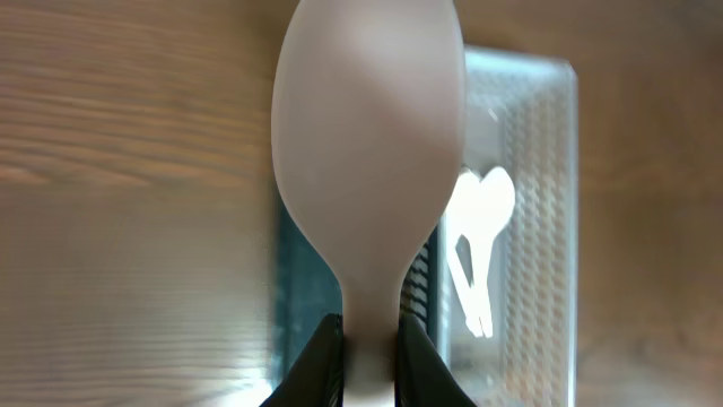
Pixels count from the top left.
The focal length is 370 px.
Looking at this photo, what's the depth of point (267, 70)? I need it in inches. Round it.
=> 14 in
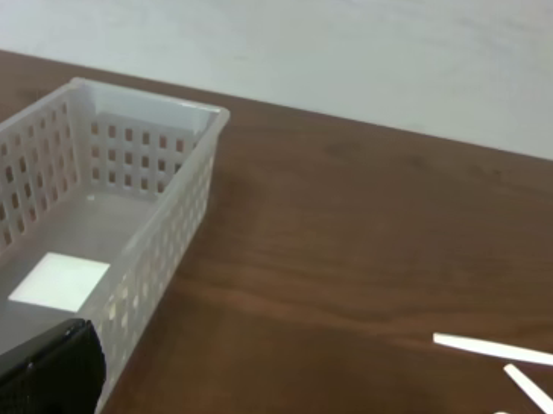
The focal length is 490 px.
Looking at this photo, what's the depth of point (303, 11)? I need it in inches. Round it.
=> 22 in
